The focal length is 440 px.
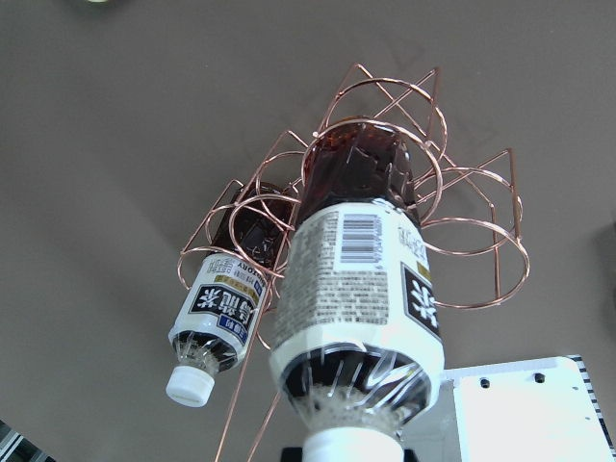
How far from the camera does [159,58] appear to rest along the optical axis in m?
0.396

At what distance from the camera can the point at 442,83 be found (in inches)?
13.66

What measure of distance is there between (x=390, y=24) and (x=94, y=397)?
0.875m

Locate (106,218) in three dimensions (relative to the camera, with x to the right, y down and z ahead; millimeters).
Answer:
(-248, -13, 545)

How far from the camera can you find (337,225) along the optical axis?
0.626 ft

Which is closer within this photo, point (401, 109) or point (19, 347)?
point (401, 109)

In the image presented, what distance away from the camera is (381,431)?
0.140 metres

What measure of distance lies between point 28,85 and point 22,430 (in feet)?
3.409

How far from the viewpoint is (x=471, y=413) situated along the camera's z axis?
1.665 ft

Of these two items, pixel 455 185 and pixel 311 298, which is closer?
pixel 311 298

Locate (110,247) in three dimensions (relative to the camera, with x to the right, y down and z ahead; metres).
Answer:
(-0.258, 0.024, 0.576)

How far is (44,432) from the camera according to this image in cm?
108.2

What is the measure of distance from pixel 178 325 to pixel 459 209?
10.43 inches

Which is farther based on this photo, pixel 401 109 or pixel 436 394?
pixel 401 109

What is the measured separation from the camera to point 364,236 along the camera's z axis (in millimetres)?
183

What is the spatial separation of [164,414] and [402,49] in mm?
779

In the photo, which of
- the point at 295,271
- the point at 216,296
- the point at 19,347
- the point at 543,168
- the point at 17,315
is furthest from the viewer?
the point at 19,347

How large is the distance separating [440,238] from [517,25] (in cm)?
19.6

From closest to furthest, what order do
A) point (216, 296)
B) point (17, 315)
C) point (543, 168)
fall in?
1. point (216, 296)
2. point (543, 168)
3. point (17, 315)

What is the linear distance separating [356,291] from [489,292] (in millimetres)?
342

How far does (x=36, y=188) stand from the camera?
0.544 m

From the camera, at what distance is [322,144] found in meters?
0.264

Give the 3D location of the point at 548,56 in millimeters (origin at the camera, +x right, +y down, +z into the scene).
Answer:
(170, -124, 316)
